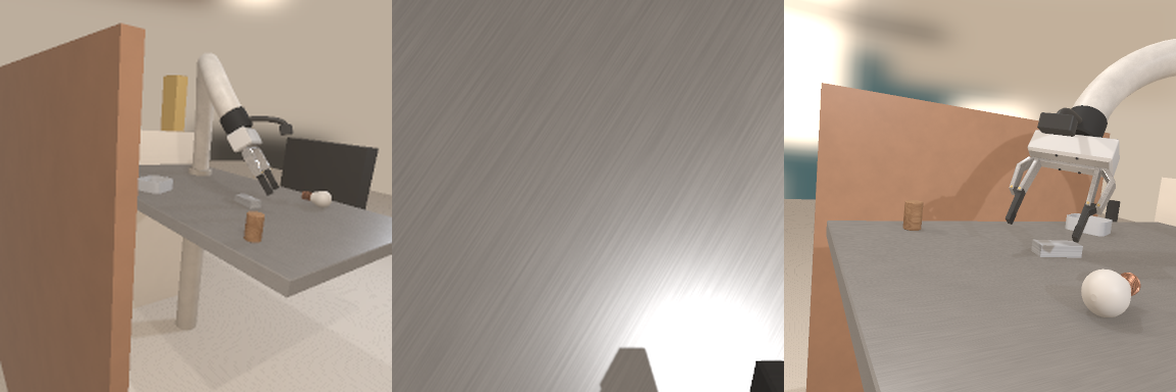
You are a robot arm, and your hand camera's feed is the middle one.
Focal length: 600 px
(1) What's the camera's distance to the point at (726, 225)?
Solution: 201 mm
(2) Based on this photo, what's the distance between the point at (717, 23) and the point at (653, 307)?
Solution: 102 mm
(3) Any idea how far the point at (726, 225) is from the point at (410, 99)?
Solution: 112 mm
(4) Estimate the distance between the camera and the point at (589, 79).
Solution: 206 mm
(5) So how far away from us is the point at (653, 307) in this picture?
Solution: 191 mm
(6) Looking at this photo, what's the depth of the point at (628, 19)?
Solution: 213 mm
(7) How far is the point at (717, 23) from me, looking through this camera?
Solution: 218 mm
